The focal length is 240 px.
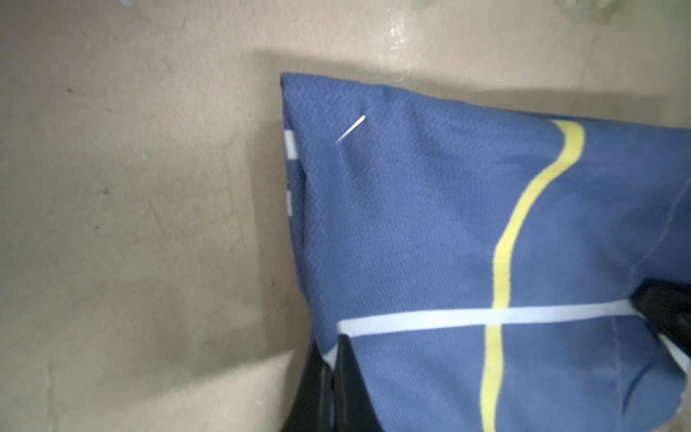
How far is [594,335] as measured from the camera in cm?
12.1

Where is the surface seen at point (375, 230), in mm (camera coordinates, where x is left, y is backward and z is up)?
(-16, -95, -7)

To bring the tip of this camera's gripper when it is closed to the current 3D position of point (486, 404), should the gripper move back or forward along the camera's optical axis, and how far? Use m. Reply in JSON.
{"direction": "forward", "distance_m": 0.020}

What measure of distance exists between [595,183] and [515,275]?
0.168 ft

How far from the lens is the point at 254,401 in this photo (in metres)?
0.10

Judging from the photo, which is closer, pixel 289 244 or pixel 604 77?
pixel 289 244

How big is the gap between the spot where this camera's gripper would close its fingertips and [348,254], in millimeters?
34

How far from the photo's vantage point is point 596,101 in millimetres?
117

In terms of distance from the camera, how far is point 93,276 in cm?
8.3

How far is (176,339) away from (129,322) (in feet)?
0.06

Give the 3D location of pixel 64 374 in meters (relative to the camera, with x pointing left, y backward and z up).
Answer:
(0.095, -0.085, -0.055)

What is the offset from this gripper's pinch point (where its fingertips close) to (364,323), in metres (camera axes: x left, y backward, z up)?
(-0.012, -0.006, 0.006)

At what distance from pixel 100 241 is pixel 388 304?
107 mm

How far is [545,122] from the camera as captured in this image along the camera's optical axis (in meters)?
0.10

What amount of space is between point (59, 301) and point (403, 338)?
0.13 metres

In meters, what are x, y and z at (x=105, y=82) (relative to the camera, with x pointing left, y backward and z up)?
(0.072, -0.076, 0.037)

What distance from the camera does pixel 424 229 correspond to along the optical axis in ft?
0.32

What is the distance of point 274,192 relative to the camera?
92 mm

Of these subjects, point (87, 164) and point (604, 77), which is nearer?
point (87, 164)

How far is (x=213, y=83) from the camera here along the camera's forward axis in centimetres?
8.3

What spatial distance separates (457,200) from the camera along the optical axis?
9.7cm

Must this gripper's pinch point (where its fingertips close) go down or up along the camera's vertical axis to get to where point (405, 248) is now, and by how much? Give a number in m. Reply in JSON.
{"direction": "up", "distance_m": 0.036}

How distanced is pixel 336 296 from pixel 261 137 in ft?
0.21
